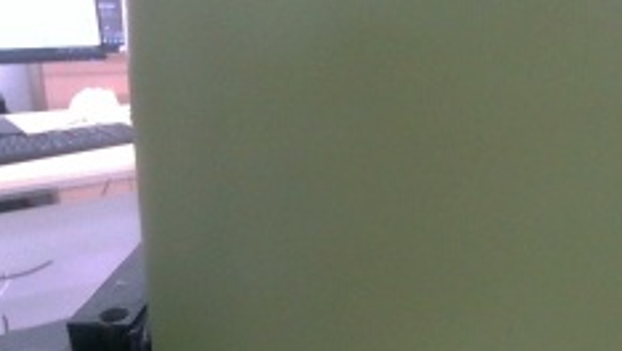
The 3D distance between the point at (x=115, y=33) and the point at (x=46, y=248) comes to 53 cm.
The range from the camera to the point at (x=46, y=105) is 232 cm.
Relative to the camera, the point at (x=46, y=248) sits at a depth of 138 cm.
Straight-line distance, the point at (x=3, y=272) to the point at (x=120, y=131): 41 cm.
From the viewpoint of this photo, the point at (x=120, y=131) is 129 cm away.
